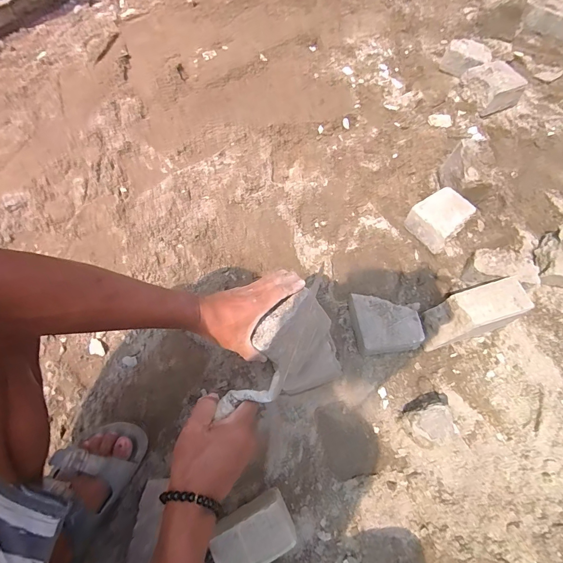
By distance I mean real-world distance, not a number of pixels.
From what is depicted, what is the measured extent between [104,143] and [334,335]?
66.3 cm

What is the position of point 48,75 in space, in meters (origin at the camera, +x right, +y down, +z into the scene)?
(-0.587, -0.520, 0.882)

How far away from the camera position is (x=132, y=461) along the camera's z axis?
54.8 centimetres

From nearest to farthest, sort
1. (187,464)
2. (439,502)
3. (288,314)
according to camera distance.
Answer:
(187,464), (288,314), (439,502)

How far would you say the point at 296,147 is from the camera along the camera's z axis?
0.81 meters

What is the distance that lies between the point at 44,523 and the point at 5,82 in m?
1.00

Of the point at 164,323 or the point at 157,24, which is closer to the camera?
the point at 164,323

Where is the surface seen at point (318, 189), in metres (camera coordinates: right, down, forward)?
(0.082, -0.201, 0.765)

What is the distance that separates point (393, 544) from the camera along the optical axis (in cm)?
51.8

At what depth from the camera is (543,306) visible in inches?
25.35

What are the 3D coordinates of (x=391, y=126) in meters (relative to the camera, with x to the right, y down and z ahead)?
(0.260, -0.367, 0.825)

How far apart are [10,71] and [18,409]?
93.1 centimetres

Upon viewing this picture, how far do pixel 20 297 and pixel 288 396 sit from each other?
428mm

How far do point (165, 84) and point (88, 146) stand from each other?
0.797 feet

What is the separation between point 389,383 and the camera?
23.88 inches

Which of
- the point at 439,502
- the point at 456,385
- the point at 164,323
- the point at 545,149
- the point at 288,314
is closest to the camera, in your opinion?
the point at 164,323

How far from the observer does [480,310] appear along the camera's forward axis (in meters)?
0.55

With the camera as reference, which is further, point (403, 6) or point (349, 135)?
point (403, 6)

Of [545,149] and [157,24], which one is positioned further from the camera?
[157,24]

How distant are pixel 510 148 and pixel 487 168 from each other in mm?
207

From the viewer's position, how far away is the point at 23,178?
2.521 feet

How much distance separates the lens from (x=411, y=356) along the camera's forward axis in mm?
623

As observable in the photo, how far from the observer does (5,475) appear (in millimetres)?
340
